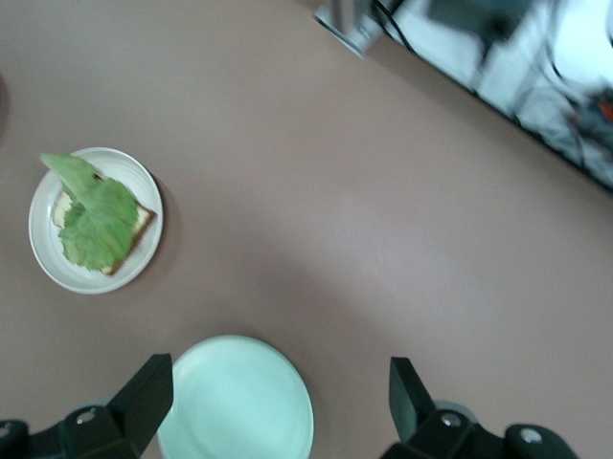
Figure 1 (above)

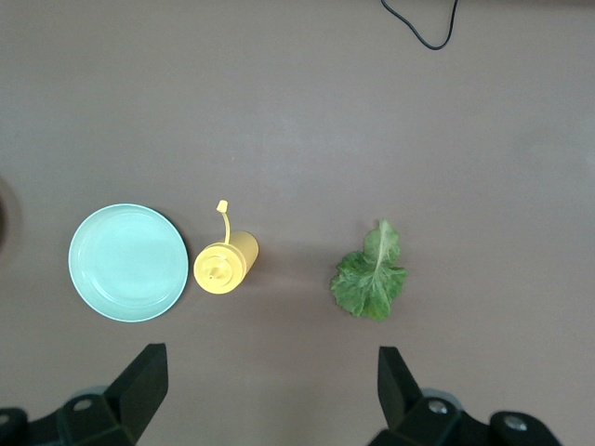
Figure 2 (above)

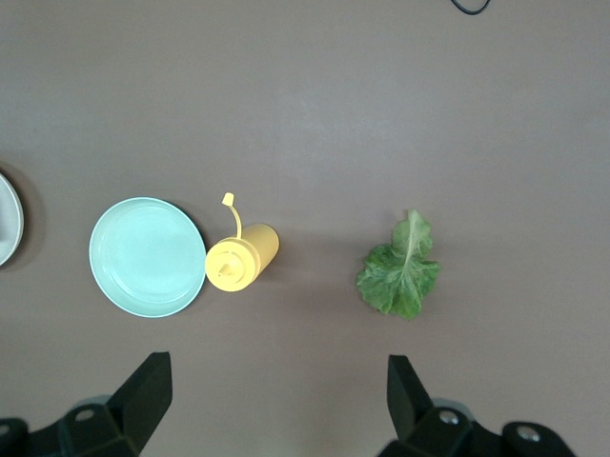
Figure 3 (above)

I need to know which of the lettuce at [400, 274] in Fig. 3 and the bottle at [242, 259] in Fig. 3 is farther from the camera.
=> The lettuce
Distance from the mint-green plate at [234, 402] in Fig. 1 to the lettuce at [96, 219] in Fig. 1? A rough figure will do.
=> ~296mm
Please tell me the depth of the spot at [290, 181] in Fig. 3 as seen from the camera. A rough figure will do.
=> ~576mm
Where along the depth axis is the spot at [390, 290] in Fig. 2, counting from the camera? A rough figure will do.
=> ~608mm
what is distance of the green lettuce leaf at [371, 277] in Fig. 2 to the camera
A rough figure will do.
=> ~595mm
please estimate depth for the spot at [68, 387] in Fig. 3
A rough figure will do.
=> ~670mm
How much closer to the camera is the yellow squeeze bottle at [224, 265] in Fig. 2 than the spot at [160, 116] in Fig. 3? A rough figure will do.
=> 143mm
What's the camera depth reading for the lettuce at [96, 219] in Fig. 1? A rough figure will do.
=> ~479mm
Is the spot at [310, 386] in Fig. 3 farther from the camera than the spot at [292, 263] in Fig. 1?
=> Yes
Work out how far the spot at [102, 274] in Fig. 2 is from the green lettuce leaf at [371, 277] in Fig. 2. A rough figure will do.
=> ~452mm
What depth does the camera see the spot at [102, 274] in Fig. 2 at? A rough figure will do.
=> ~606mm
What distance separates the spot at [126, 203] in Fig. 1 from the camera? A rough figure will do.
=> ~498mm
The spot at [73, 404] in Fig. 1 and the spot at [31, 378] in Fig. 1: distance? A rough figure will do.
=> ~75mm
